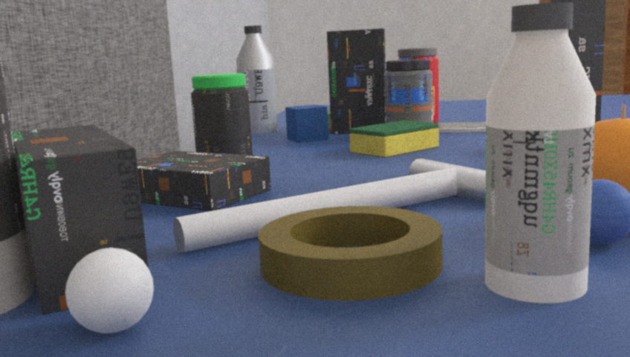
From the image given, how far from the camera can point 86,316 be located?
296 mm

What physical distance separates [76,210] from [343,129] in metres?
0.694

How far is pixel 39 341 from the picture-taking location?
1.011ft

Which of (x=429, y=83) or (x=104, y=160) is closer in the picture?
(x=104, y=160)

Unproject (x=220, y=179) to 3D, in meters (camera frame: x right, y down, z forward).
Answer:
(-0.085, 0.001, 0.553)

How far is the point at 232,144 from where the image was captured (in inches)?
28.19

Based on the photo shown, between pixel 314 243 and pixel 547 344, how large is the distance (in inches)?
7.15

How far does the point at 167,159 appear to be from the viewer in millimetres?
624

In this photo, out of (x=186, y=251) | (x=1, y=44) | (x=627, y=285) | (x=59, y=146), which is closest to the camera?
(x=627, y=285)

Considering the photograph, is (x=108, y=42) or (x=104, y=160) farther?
(x=108, y=42)

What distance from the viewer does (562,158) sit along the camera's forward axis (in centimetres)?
30.8

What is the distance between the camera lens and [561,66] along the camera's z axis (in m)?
0.307

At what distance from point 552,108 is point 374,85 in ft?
2.249

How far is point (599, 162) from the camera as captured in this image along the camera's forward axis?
428mm

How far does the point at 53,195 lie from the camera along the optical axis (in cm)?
33.2

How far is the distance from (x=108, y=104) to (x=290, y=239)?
3.331 feet

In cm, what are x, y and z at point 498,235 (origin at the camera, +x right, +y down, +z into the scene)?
(9.9, 3.1, 33.3)
